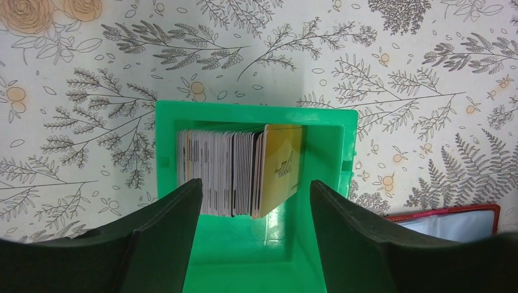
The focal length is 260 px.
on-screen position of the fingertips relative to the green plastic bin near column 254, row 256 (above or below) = above
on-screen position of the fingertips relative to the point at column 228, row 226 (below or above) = above
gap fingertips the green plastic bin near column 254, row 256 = 13.7 centimetres
